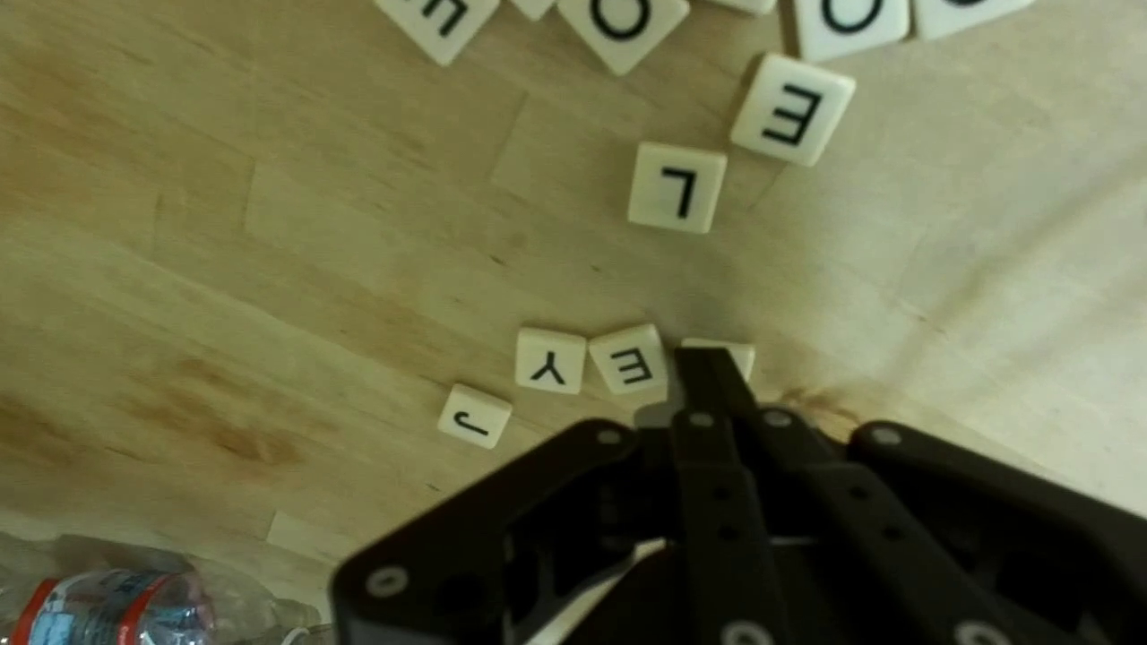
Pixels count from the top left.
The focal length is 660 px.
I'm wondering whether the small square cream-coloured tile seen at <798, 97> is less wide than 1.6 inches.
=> Yes.
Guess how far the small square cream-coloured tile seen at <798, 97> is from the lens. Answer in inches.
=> 5.1 inches.
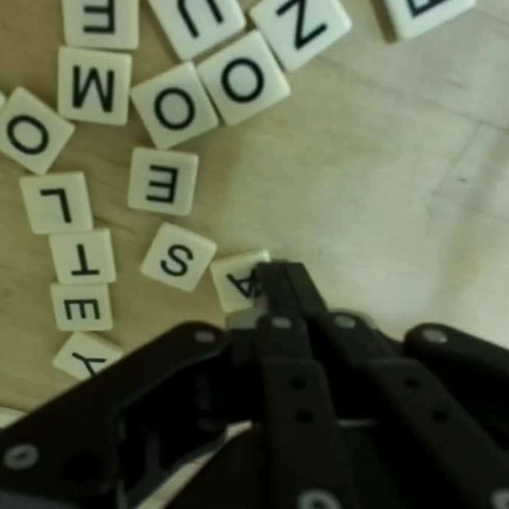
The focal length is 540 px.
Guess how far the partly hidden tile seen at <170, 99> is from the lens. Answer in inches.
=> 5.7 inches.
